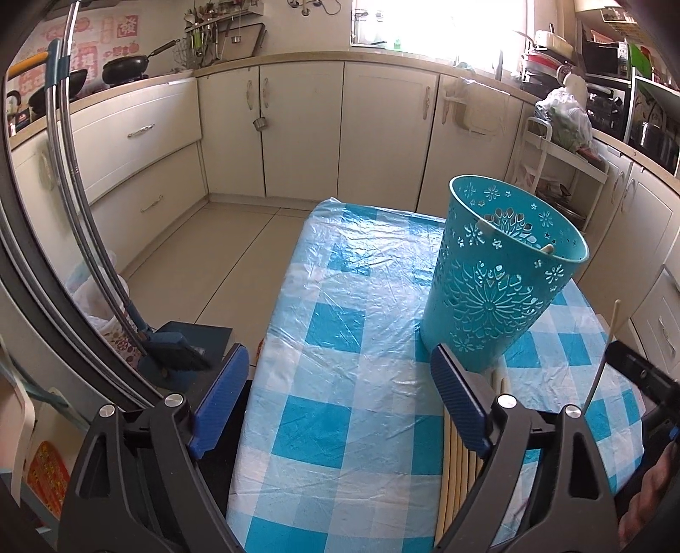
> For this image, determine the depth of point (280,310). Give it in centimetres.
27.6
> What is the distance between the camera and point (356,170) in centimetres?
107.8
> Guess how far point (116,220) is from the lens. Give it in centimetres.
71.2
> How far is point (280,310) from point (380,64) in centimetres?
98.9
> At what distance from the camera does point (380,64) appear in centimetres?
74.3
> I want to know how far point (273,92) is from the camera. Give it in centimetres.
88.4
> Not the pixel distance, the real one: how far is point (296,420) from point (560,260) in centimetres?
22.5
